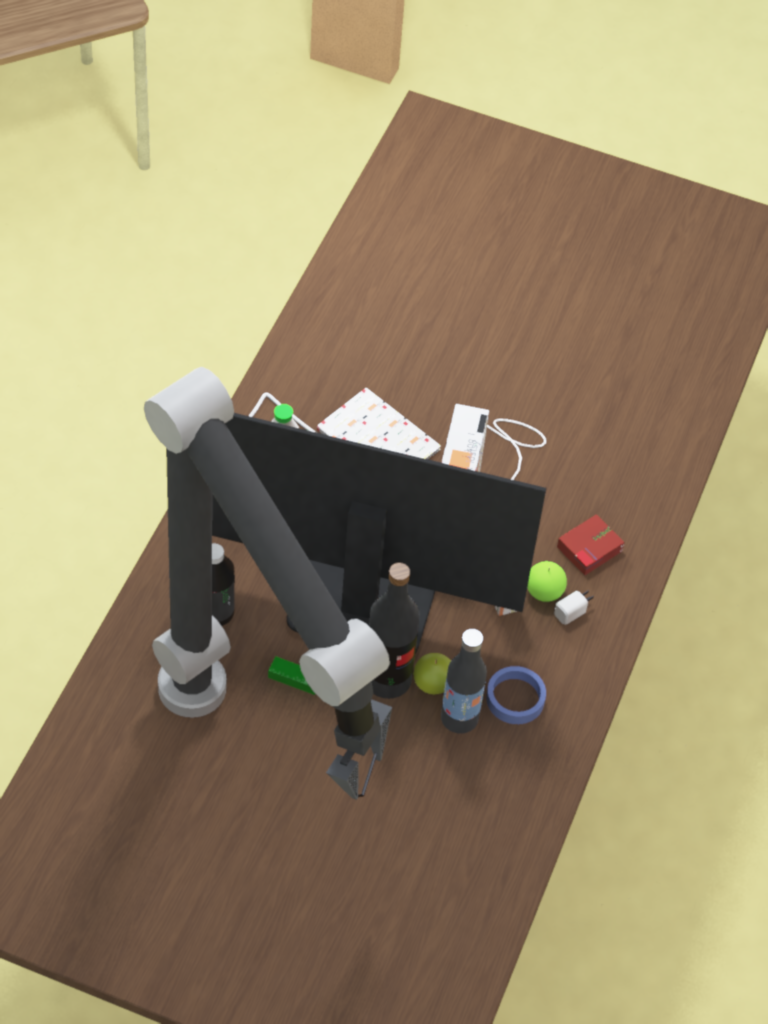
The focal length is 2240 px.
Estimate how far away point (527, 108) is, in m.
5.394
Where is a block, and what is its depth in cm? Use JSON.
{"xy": [288, 674], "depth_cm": 354.9}
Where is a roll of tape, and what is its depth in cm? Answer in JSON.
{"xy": [523, 676], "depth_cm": 358.5}
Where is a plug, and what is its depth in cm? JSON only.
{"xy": [571, 607], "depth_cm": 363.9}
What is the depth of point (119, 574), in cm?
453.1
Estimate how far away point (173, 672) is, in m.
3.439
